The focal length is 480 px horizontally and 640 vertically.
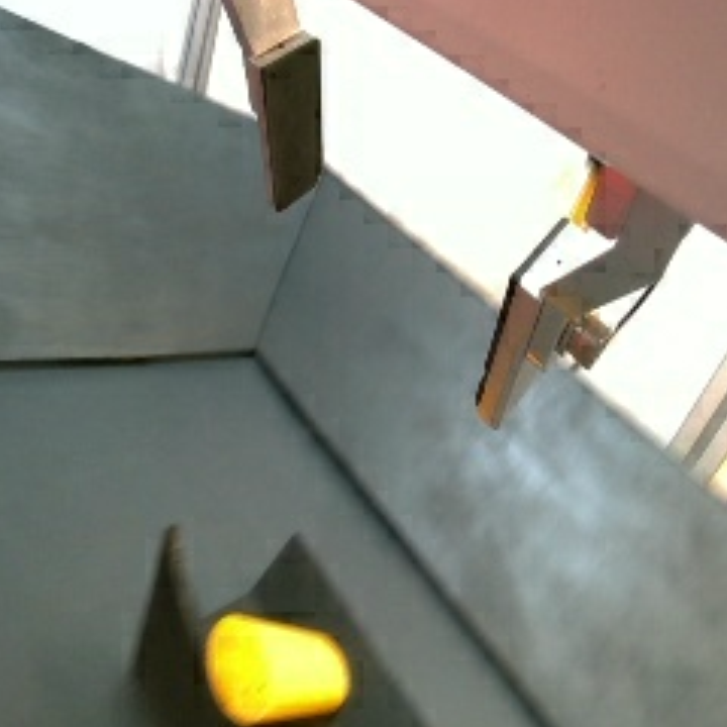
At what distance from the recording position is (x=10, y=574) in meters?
0.244

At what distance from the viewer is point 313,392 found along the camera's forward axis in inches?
18.90

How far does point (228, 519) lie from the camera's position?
341mm

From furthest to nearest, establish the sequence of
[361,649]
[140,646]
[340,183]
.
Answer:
[340,183]
[361,649]
[140,646]

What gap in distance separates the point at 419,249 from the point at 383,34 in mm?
274

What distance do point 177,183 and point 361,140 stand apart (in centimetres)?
29.9

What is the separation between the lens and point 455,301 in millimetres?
501

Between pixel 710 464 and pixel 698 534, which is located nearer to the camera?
pixel 698 534

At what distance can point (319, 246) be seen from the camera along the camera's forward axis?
1.843 ft

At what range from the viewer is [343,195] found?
0.593 metres

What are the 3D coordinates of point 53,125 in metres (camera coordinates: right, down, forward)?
(-0.249, -0.143, 0.375)

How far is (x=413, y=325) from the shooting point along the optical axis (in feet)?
1.623

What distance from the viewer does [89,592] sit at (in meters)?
0.257

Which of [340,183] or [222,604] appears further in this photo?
[340,183]

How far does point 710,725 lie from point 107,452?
0.439 m

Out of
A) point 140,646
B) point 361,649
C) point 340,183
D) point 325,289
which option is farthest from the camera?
point 340,183

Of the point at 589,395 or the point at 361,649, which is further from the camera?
the point at 589,395

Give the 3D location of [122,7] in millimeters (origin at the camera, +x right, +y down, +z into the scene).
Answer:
(-432, -480, 842)

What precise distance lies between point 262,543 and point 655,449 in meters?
0.334

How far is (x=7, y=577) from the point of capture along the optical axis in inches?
9.55

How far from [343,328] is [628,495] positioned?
0.288 metres

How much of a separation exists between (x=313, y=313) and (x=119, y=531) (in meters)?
0.277

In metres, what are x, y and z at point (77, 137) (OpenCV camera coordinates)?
(-0.238, -0.141, 0.388)
